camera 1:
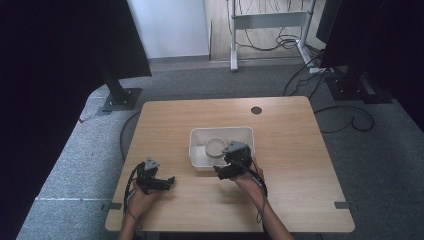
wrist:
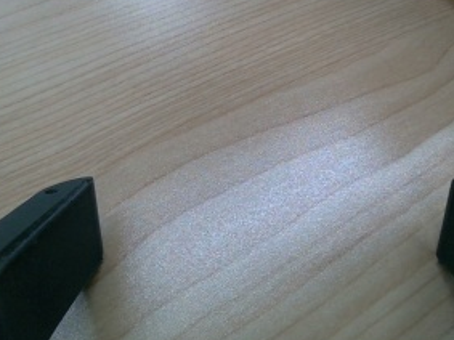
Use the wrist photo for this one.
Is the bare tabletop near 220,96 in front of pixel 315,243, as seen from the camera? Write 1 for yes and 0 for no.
0
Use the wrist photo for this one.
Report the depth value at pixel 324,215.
0.101 meters
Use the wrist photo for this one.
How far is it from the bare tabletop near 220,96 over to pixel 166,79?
0.021 meters
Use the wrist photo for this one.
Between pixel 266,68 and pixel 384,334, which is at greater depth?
pixel 266,68
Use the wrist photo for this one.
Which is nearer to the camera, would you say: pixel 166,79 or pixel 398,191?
pixel 398,191
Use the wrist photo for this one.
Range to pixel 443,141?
0.110 meters
